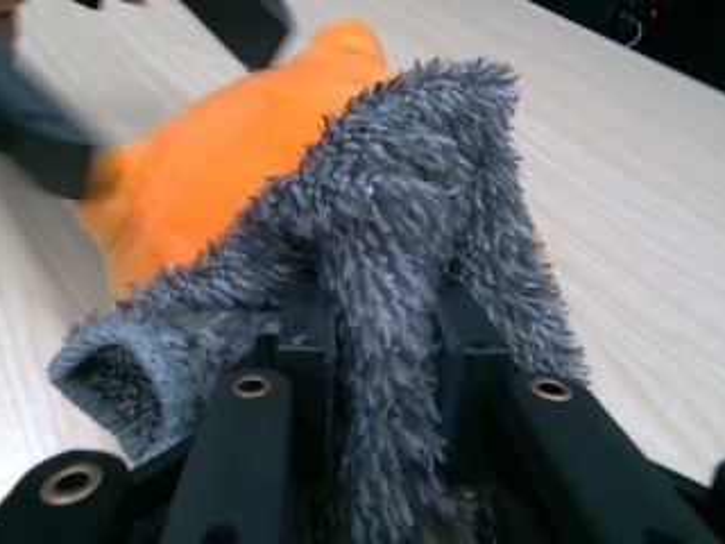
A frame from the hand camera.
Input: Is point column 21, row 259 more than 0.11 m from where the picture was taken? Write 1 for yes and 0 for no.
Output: 1
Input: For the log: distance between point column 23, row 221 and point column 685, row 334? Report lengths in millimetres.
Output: Estimated: 312 mm.
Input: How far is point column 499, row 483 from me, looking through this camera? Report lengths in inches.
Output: Somewhere near 3 in.
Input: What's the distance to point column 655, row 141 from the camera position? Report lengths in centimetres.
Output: That's 37 cm.
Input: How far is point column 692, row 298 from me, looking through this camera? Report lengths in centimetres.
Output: Maybe 26 cm.
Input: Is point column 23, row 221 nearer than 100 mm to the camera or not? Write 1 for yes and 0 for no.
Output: 0
